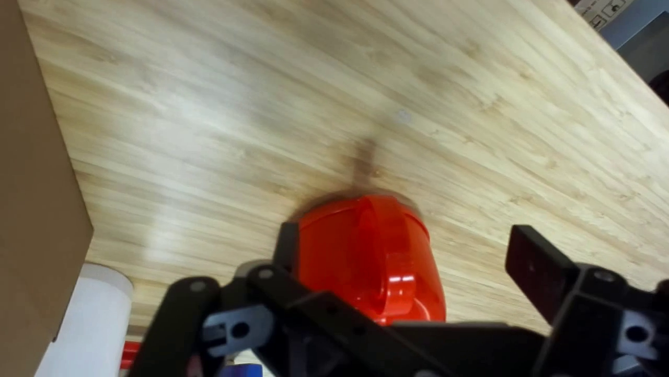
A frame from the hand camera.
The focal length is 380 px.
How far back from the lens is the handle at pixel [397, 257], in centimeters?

18.2 centimeters.

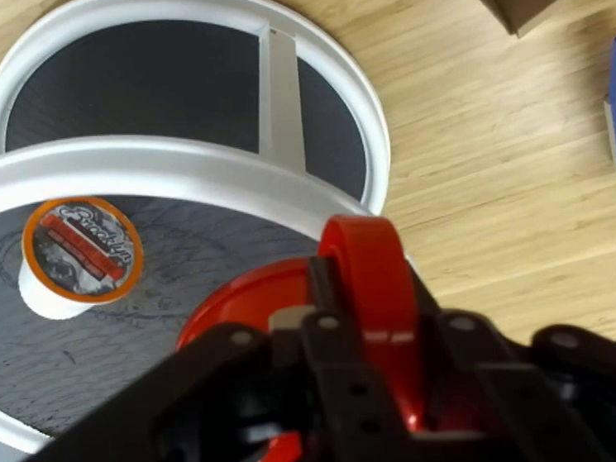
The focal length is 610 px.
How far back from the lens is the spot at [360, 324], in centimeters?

13.6 centimeters.

